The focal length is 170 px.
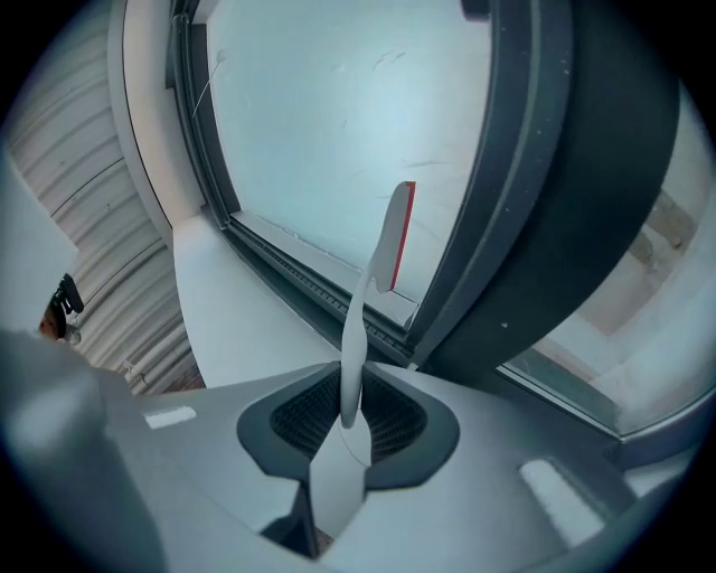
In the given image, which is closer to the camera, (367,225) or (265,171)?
(367,225)

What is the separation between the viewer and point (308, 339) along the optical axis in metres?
0.33

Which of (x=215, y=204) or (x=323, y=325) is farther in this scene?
(x=215, y=204)

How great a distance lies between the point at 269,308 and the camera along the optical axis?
374mm

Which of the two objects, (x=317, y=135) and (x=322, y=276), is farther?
(x=322, y=276)

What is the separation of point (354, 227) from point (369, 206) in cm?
5.0

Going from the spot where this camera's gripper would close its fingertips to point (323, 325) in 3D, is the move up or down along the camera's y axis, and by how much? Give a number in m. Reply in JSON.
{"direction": "down", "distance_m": 0.031}

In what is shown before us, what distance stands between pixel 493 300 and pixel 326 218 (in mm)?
266

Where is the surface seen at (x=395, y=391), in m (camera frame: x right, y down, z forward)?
(0.020, 0.053, 0.071)

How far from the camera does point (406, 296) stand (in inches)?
10.21

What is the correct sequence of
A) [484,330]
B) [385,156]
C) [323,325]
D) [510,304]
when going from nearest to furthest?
[510,304] < [484,330] < [385,156] < [323,325]

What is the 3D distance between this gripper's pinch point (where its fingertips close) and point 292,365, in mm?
244

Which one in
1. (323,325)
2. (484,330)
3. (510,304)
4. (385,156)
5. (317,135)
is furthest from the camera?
(323,325)

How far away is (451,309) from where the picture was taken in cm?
12.4

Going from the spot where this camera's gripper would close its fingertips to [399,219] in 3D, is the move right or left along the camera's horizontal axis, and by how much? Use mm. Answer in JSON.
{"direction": "right", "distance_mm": 39}

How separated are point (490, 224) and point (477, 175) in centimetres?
2.7

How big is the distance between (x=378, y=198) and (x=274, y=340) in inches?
12.92

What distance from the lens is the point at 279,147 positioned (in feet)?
0.80

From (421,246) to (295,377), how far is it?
18.1 centimetres

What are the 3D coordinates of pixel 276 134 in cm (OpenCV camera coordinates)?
(-13.7, -25.8, 22.6)

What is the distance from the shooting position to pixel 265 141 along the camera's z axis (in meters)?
0.26

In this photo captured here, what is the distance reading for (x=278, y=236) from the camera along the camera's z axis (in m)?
0.41

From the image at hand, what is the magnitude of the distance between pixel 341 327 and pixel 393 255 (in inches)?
8.11

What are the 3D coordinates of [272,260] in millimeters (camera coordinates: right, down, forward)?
(-189, -47, 365)

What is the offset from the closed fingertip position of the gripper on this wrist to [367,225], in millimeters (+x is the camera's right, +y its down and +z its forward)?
(25, -130, 122)

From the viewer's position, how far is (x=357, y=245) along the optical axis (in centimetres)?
26.9

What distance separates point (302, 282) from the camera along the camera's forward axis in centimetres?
30.7
